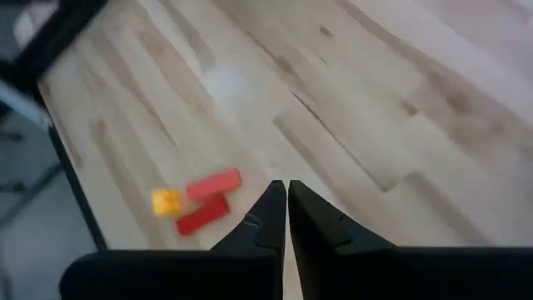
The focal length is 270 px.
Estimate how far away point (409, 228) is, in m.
0.285
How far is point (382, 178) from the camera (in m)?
0.301
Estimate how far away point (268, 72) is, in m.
0.371
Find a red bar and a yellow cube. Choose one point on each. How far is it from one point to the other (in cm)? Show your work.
Red bar: pixel (215, 208), depth ≈ 34.9 cm
Yellow cube: pixel (165, 197), depth ≈ 35.6 cm
Gap across the image ≈ 6.8 cm
Depth gap = 35.6 − 34.9 = 0.7 cm
Distance = √(gap across the image² + depth gap²) = √(6.8² + 0.7²) = 6.8 cm
